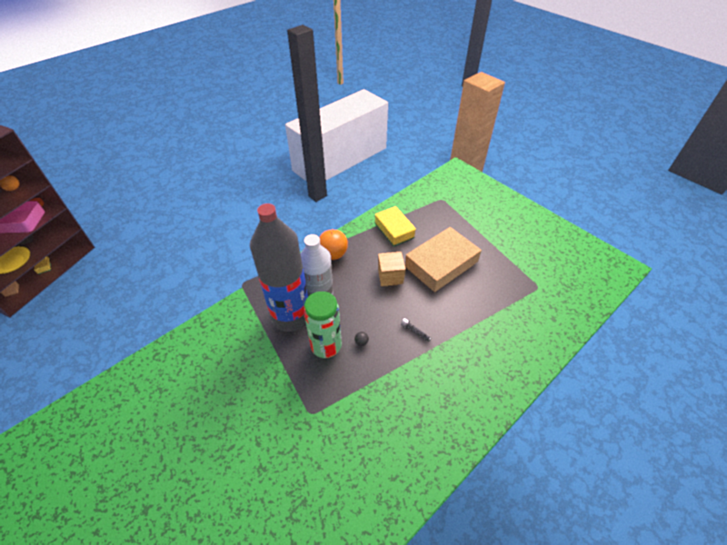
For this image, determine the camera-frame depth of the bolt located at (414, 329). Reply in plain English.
The picture puts the bolt located at (414, 329) at a depth of 0.916 m.
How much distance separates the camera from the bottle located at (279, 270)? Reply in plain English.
The distance between the lens and the bottle located at (279, 270) is 0.776 m.
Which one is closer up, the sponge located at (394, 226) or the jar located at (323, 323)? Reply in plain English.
Of the sponge located at (394, 226) and the jar located at (323, 323), nearest the camera position is the jar.
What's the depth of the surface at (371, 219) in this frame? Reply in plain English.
The surface at (371, 219) has a depth from the camera of 1.160 m.
